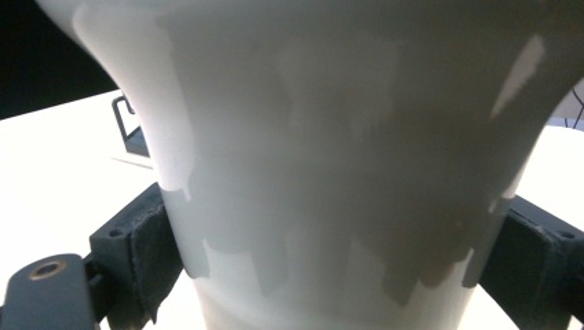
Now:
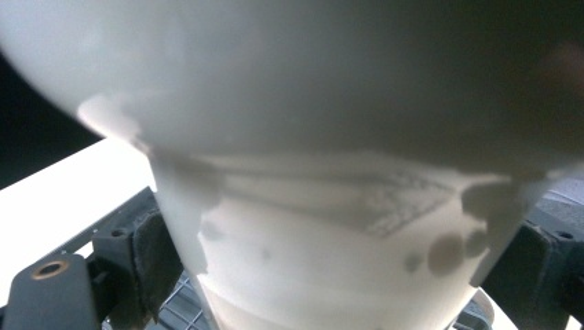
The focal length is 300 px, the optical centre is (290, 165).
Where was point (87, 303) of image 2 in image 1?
on the gripper
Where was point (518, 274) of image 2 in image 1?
on the gripper
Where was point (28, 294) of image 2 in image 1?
on the gripper
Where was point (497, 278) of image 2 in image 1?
on the gripper
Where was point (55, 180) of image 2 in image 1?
[76, 106]
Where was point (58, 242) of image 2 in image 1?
[85, 124]
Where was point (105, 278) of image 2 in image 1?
on the gripper
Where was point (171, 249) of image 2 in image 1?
on the gripper
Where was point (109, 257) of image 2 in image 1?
on the gripper
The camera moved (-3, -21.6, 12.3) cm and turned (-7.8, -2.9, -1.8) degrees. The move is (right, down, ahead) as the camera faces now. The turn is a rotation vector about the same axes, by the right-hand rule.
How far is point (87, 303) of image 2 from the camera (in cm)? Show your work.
Same point in image 1: it moves with the camera, so can't triangulate
Depth ≈ 5.3 cm
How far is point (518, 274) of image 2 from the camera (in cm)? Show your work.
Same point in image 1: it moves with the camera, so can't triangulate
Depth ≈ 7.0 cm
